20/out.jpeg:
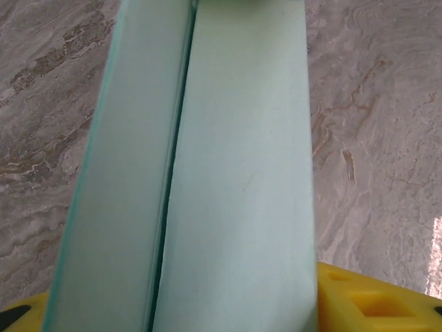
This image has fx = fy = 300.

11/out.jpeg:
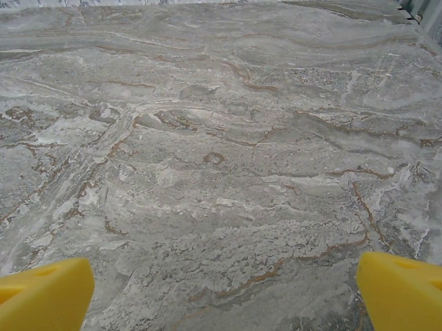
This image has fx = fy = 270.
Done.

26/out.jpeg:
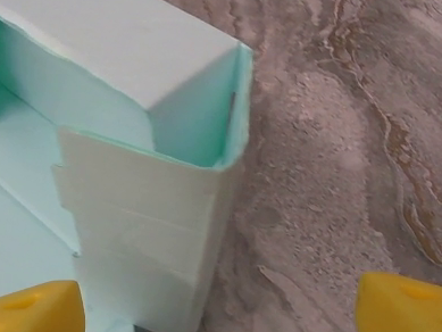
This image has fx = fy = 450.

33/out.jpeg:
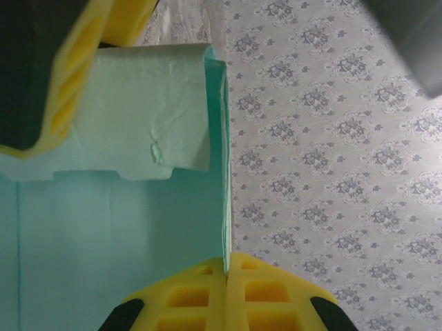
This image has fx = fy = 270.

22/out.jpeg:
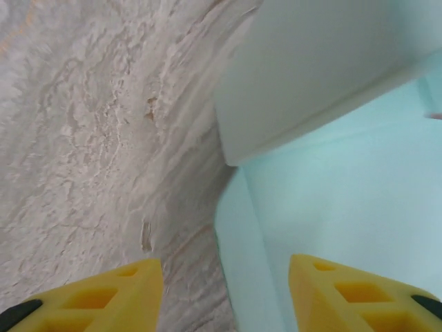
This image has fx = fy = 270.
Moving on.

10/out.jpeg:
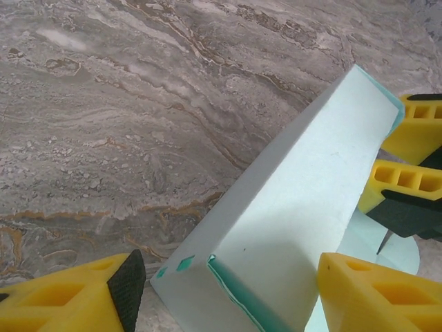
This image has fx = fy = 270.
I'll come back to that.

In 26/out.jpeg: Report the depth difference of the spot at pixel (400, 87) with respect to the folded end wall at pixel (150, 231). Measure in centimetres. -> The spot at pixel (400, 87) is farther by 13.5 centimetres.
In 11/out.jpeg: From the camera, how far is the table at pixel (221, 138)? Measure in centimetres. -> About 20.8 centimetres.
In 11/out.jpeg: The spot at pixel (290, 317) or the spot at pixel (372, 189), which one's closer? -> It looks like the spot at pixel (290, 317) is nearer.
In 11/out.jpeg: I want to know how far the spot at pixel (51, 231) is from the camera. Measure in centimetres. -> About 16.3 centimetres from the camera.
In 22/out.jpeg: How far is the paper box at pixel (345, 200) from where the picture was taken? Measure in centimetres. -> The camera is 19.9 centimetres from the paper box at pixel (345, 200).
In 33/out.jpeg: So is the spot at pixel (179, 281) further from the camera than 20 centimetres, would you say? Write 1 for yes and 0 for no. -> 0
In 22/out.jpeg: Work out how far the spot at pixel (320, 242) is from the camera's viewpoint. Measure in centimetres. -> Depth: 20.4 centimetres.
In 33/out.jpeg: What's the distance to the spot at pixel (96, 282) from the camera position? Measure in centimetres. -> About 12.5 centimetres from the camera.
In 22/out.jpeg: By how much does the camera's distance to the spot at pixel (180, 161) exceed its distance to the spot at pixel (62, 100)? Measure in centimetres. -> About 3.5 centimetres.
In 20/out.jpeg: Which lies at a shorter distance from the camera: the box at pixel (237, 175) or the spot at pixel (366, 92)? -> The box at pixel (237, 175), it seems.
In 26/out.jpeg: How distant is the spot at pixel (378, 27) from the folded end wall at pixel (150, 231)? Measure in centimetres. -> It comes to 23.3 centimetres.
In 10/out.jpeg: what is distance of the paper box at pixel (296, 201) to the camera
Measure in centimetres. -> It's 10.4 centimetres away.
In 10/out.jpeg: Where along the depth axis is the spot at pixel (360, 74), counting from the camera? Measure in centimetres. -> The depth is 15.6 centimetres.
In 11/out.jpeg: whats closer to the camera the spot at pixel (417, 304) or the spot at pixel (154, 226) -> The spot at pixel (417, 304), I think.
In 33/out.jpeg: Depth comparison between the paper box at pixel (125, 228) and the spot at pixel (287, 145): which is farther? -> The spot at pixel (287, 145).
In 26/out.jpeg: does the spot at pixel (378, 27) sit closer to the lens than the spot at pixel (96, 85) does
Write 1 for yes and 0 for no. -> 0
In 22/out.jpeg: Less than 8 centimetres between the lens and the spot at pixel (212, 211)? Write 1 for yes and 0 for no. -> 0
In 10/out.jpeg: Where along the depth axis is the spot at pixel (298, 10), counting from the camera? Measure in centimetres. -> Depth: 37.0 centimetres.
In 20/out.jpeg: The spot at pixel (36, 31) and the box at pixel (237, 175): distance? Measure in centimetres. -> roughly 35.2 centimetres
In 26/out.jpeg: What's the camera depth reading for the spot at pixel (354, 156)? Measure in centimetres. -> About 22.7 centimetres from the camera.
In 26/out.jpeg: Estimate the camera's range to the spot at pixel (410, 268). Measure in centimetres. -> Roughly 19.6 centimetres from the viewpoint.
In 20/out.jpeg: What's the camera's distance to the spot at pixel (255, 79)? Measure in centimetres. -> Its depth is about 8.2 centimetres.
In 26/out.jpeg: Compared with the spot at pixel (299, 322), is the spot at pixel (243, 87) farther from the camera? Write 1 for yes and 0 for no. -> 0
